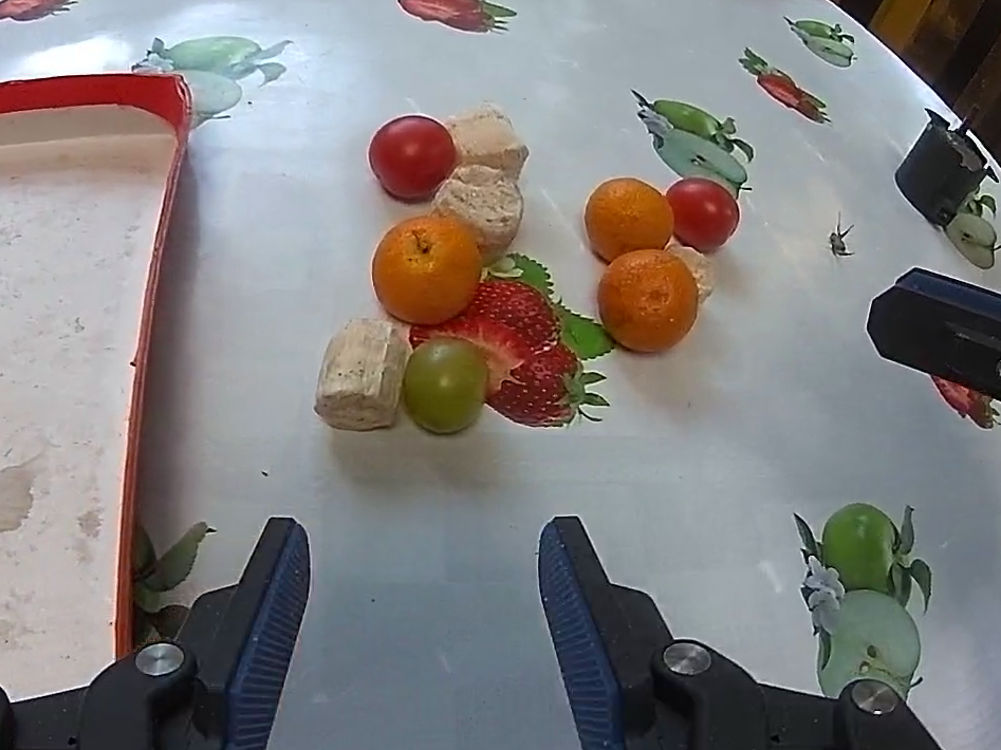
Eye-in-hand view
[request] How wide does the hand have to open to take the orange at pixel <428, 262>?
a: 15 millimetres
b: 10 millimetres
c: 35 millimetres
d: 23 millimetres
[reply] c
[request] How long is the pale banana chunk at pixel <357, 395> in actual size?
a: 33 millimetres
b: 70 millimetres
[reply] a
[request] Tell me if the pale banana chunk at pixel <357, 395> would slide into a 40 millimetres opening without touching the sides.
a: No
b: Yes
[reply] b
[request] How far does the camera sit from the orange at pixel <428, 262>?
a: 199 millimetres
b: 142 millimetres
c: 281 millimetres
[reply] a
